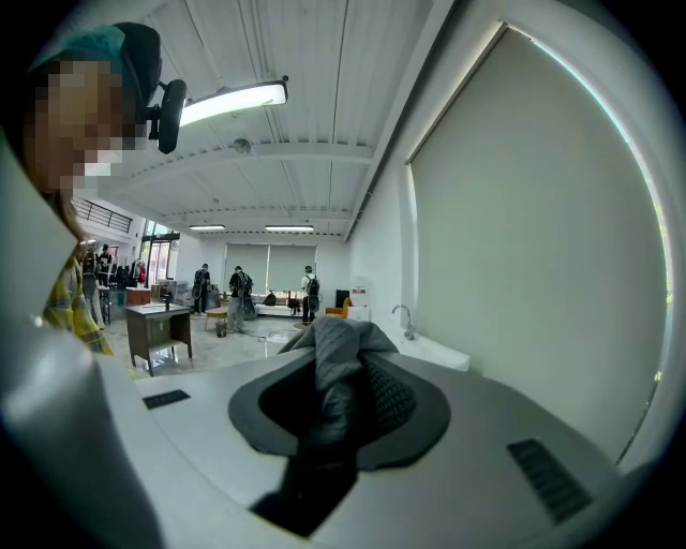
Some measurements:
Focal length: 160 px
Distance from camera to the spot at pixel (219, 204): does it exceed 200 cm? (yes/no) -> Yes
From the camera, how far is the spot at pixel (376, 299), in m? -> It's 2.17 m away.
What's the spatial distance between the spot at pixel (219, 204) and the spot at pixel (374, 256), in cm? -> 381 cm or so.
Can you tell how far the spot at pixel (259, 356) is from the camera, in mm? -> Looks like 2313 mm.
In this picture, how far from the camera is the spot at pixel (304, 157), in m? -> Its depth is about 1.76 m.
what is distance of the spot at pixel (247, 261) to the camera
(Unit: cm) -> Somewhere near 491 cm.
